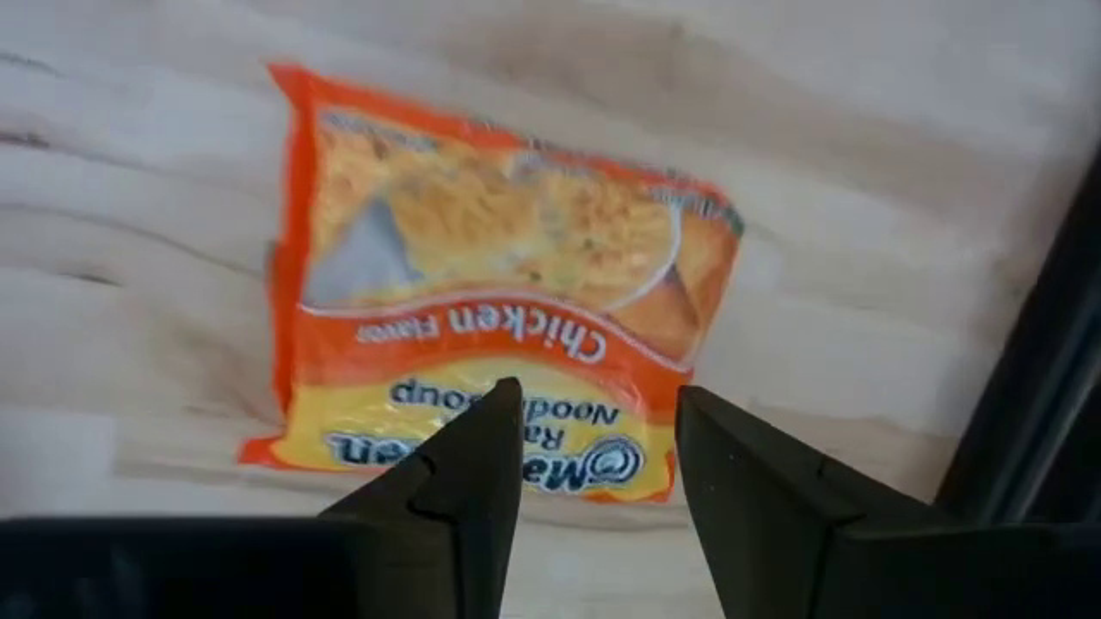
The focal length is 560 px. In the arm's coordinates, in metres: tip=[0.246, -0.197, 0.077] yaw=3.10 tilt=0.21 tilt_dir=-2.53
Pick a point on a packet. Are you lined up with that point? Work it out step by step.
Packet: at (491, 294)
Going straight down, the gripper lands at: (557, 333)
Offset right in the picture: about -0.018 m
Offset up in the picture: about 0.011 m
Picture right, in the arm's axes = (cos(yaw), sin(yaw)) = (cos(3.10), sin(3.10)) = (-0.999, 0.042)
Picture up, in the arm's axes = (-sin(yaw), cos(yaw)) = (-0.042, -0.999)
Move = offset right * picture right + offset up * picture up = -0.018 * (-0.999, 0.042) + 0.011 * (-0.042, -0.999) = (0.018, -0.012) m
Goal = tip + move = (0.246, -0.197) + (0.018, -0.012) = (0.264, -0.209) m
Length of the move = sqrt(0.018^2 + (-0.012)^2) = 0.022 m
Lined up (within 0.02 m)? 0.022 >= 0.02, so no
